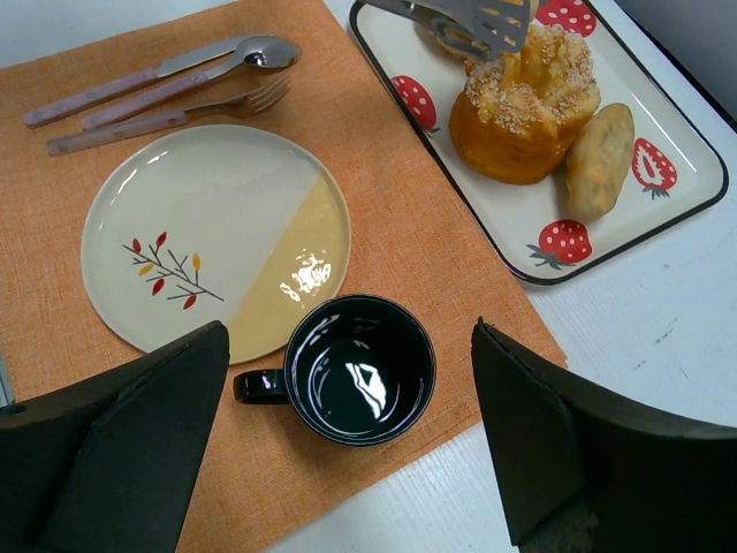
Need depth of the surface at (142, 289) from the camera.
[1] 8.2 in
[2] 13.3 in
2
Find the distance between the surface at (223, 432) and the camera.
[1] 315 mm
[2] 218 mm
1
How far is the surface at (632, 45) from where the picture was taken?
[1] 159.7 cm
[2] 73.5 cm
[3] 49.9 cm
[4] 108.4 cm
3
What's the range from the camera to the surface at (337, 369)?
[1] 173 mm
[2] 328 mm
2
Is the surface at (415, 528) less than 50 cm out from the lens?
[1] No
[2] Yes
2
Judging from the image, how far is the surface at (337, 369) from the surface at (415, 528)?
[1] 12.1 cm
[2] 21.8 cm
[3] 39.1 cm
1
